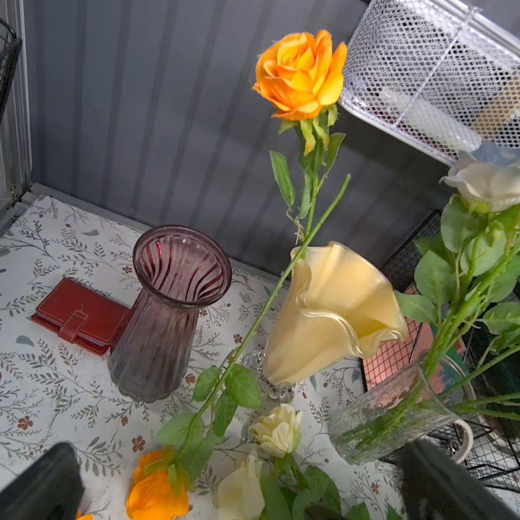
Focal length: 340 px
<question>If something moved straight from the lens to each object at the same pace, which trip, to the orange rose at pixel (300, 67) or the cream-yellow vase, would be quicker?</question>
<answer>the orange rose</answer>
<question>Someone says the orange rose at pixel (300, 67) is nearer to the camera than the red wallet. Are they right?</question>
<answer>yes</answer>
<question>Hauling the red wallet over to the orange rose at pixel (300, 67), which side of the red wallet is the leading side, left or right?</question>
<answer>right</answer>
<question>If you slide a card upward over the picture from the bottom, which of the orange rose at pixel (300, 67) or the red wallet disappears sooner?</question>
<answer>the red wallet</answer>
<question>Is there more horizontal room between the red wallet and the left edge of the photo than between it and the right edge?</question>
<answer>no</answer>
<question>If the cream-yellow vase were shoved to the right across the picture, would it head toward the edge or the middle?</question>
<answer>the edge</answer>
